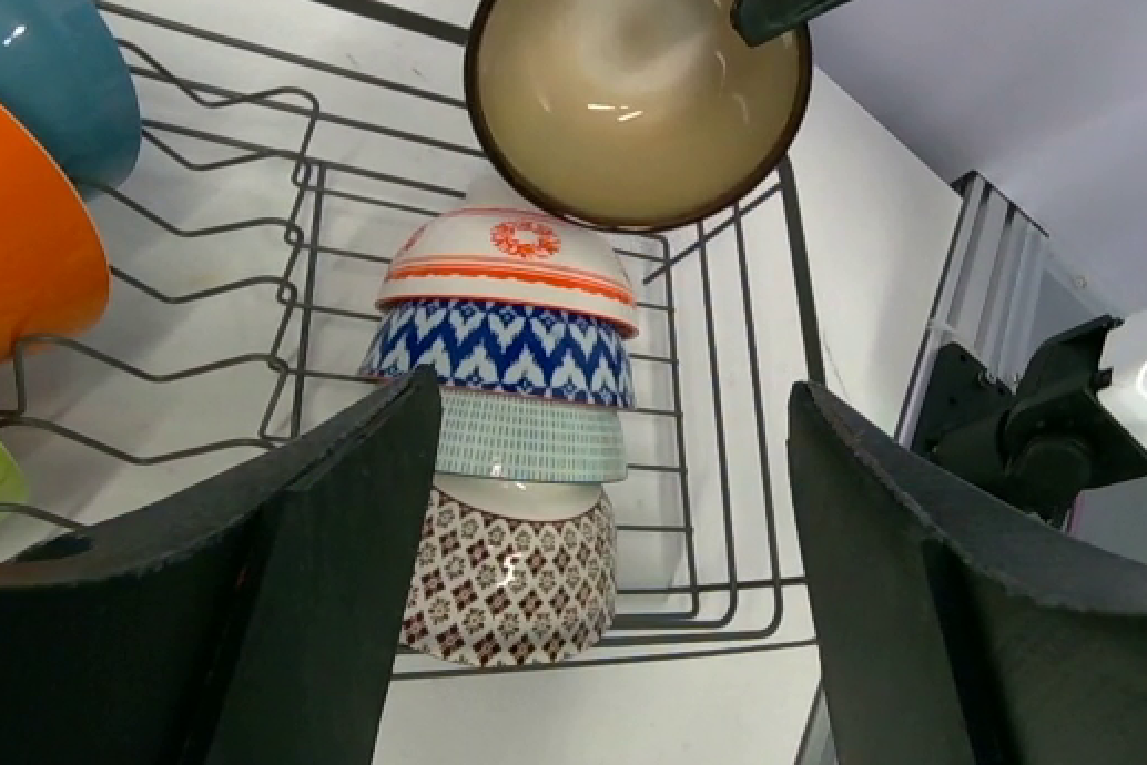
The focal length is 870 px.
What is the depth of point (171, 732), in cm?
6.9
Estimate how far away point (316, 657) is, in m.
0.097
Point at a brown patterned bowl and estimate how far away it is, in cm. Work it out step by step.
Pixel: (513, 577)
Opposite edges: (505, 663), (516, 482)
Size in the image = sqrt((516 - 505)^2 + (663 - 482)^2) = 181 px
Physical size: about 6.1 cm
Distance = focal length * physical size / size in the image = 870 * 6.1 / 181 = 29.3 cm
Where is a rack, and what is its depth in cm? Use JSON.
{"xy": [267, 205], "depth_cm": 41.4}
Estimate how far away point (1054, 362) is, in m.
0.497
